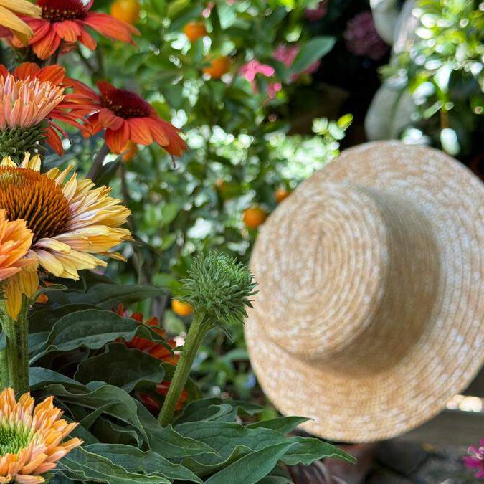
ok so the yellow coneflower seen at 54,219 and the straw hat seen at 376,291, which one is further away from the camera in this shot the straw hat
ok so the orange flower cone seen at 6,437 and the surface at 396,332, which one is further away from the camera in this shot the surface at 396,332
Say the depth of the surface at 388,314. 131.6 centimeters
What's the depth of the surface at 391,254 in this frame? 129.3 centimeters
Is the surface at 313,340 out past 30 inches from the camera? yes
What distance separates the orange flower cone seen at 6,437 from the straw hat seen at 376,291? 82.8 centimeters
